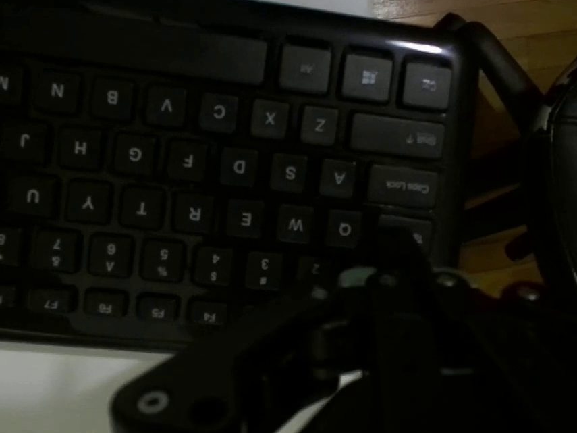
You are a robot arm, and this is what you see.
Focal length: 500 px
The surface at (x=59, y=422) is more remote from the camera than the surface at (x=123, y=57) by 1.2 inches.
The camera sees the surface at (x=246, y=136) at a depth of 7.2 inches.
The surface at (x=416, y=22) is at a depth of 36.3 inches.
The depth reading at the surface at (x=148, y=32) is 6.9 inches.
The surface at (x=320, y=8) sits 7.6 inches from the camera.
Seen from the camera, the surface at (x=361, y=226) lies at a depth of 7.5 inches.
